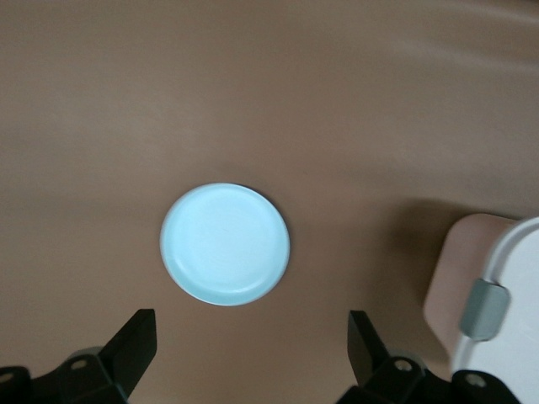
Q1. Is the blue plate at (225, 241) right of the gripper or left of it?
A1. Hmm, left.

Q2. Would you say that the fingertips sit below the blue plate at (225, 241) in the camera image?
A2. Yes.

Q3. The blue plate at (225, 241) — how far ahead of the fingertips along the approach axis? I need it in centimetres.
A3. 32.8 cm more.

